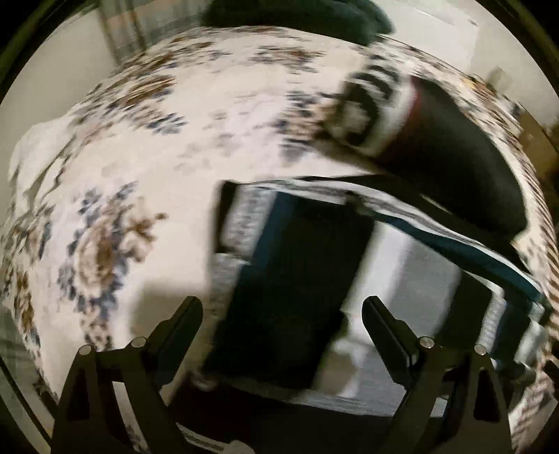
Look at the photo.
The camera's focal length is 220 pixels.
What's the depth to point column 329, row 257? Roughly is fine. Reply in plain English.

Point column 329, row 257 sits 0.16 meters from the camera.

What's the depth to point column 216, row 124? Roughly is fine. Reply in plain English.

Point column 216, row 124 sits 0.27 meters from the camera.

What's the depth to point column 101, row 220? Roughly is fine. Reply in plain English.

Point column 101, row 220 sits 0.21 meters from the camera.

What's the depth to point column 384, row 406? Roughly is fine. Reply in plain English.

Point column 384, row 406 sits 0.12 meters from the camera.

